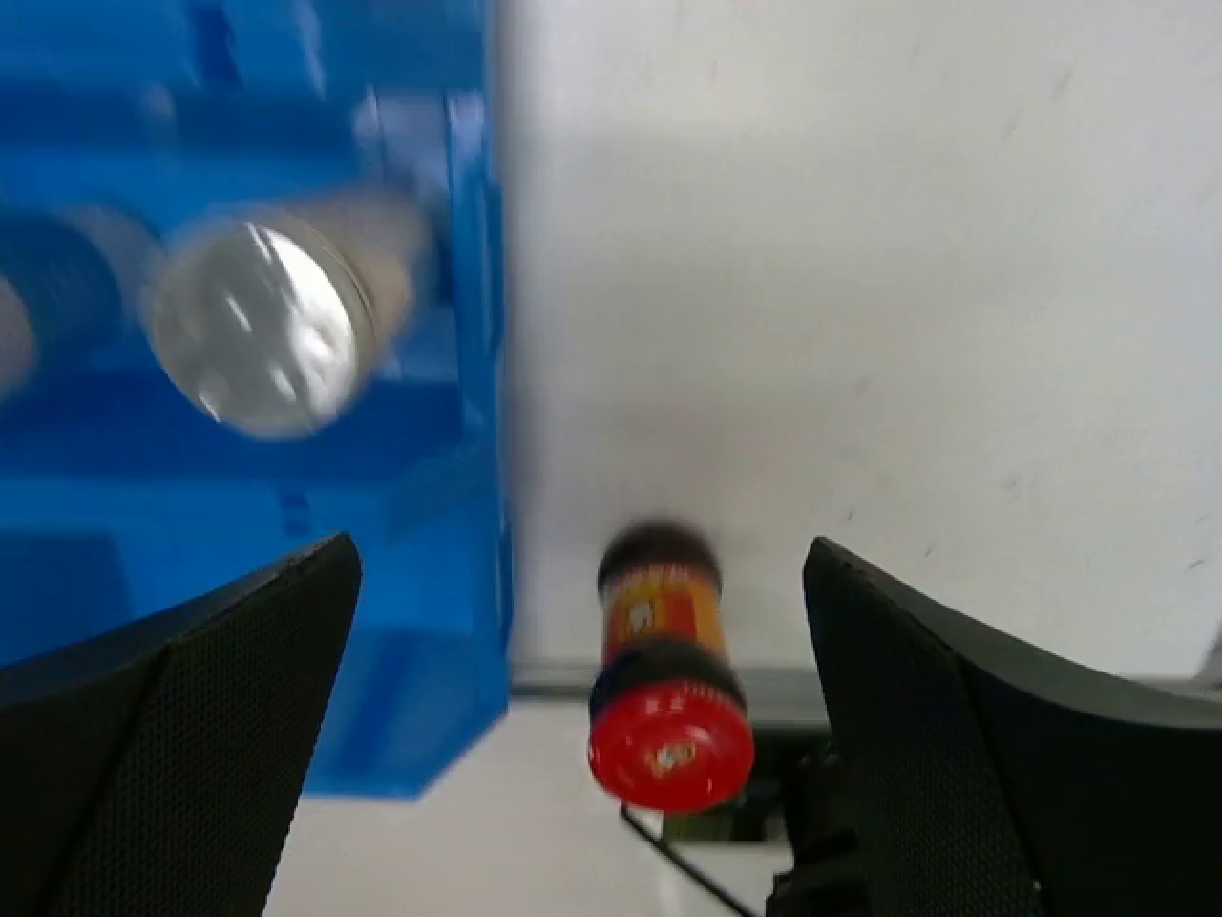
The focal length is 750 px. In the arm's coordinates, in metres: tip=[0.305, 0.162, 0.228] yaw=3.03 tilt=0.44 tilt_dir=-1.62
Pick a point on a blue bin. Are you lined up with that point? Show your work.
Blue bin: pixel (163, 109)
Going straight down, the gripper lands at: (614, 299)
Offset right in the picture ≈ -0.188 m
Offset up in the picture ≈ 0.081 m
Picture right, in the arm's axes = (cos(yaw), sin(yaw)) = (cos(3.03), sin(3.03)) = (-0.994, 0.111)
Picture up, in the arm's axes = (-sin(yaw), cos(yaw)) = (-0.111, -0.994)
Move = offset right × picture right + offset up × picture up = -0.188 × (-0.994, 0.111) + 0.081 × (-0.111, -0.994) = (0.178, -0.101) m
New position = tip + move = (0.305, 0.162) + (0.178, -0.101) = (0.483, 0.061) m
Distance to move = √(0.178² + (-0.101)²) = 0.205 m
Lined up (within 0.02 m)? 0.205 ≥ 0.02, so no
